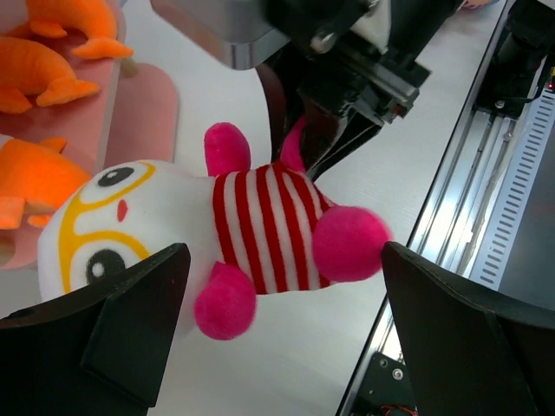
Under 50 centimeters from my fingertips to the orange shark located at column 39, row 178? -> yep
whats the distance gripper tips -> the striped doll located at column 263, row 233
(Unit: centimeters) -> 2.7
